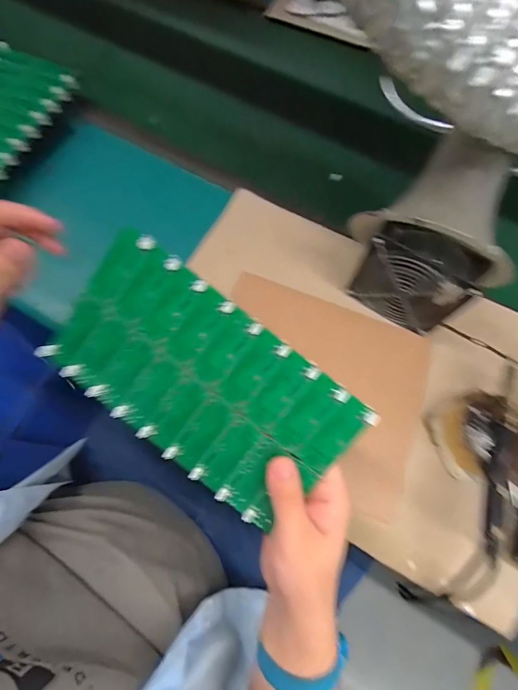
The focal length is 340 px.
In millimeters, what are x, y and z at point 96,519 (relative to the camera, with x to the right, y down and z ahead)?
(-167, 179, 349)

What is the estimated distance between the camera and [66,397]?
2.854 ft

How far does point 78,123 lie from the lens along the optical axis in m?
0.557

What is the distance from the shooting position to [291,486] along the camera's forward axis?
0.263 meters

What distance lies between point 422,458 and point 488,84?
1.126 ft

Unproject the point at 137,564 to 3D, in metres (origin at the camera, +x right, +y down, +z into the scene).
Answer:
(-0.117, 0.213, 0.328)

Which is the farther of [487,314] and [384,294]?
[487,314]

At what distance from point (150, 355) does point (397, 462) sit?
292mm

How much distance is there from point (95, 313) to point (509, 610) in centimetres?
49.3

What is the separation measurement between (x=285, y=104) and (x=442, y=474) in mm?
663

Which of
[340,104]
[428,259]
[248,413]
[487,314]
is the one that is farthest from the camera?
[340,104]

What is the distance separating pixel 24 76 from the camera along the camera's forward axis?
0.547m

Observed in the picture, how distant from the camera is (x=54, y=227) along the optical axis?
288 mm

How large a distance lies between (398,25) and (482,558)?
0.426 metres

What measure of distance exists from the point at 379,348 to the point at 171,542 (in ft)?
1.106

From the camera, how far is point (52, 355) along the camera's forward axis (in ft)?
0.986

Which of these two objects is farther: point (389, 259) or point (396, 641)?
point (396, 641)

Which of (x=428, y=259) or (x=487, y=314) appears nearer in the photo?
(x=428, y=259)

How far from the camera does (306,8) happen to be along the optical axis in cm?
66.4

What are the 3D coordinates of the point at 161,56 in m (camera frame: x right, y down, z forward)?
(-0.238, -0.707, 0.832)

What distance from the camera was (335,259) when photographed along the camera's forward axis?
50.5 centimetres

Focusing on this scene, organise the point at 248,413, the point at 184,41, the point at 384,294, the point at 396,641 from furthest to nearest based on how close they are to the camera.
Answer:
the point at 396,641 > the point at 184,41 > the point at 384,294 > the point at 248,413

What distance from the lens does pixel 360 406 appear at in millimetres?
263
